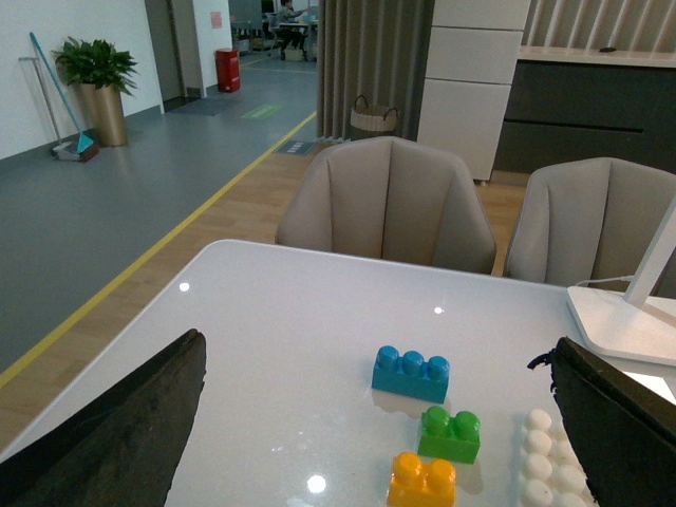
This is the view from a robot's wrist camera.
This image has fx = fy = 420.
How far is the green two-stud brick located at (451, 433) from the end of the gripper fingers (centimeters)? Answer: About 39.8 cm straight-line.
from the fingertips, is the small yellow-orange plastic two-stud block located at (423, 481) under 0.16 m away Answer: nope
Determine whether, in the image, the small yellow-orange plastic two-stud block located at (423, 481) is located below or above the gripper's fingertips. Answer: The small yellow-orange plastic two-stud block located at (423, 481) appears below the gripper's fingertips in the image.
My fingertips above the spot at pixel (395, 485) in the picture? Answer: Yep.
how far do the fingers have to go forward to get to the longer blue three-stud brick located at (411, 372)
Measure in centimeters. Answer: 30.0 cm forward.
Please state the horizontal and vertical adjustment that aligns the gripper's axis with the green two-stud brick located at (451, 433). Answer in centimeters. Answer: You'd move 11.3 cm to the right and 31.4 cm down.
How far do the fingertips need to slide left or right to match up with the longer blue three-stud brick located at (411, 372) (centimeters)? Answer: Around 8.3 cm to the right.
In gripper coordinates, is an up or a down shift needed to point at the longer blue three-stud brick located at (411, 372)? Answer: Shift down.
